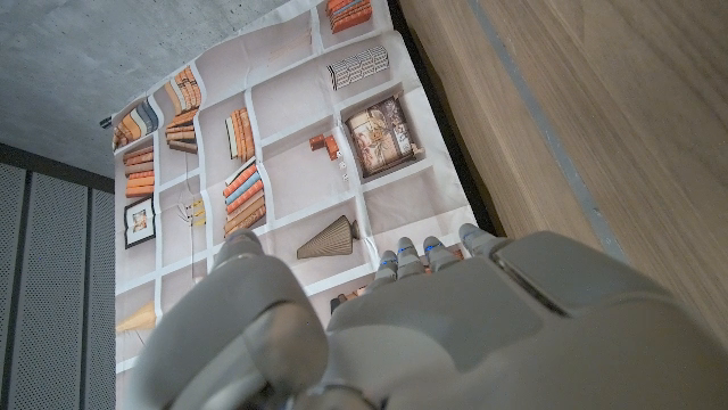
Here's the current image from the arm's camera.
Ranking the spot at pixel (100, 188) and the spot at pixel (101, 79) by depth, the farther comes out as the spot at pixel (100, 188).
The spot at pixel (443, 171) and the spot at pixel (545, 59) differ in depth, and the closer of them is the spot at pixel (545, 59).
From the camera's viewpoint, the farther of the spot at pixel (323, 230) and the spot at pixel (347, 25) is the spot at pixel (347, 25).
The distance of the spot at pixel (323, 230) from the spot at pixel (545, 59) is about 40.9 cm.
